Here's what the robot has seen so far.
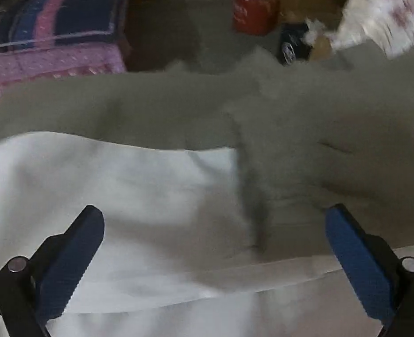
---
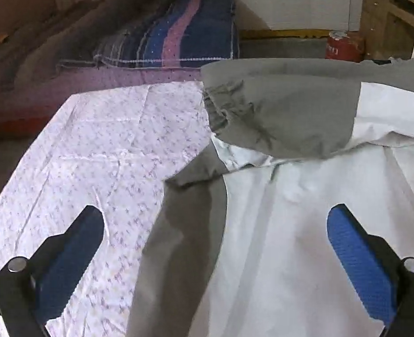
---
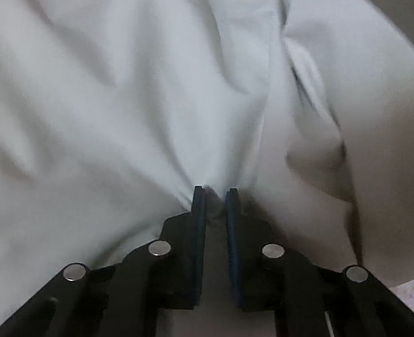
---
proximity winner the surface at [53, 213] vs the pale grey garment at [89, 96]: surface at [53, 213]
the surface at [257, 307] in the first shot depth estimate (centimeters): 15
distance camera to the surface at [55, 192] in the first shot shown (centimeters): 15
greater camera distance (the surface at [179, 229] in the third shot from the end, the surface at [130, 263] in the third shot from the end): surface at [179, 229] in the third shot from the end
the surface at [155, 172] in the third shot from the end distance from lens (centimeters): 19
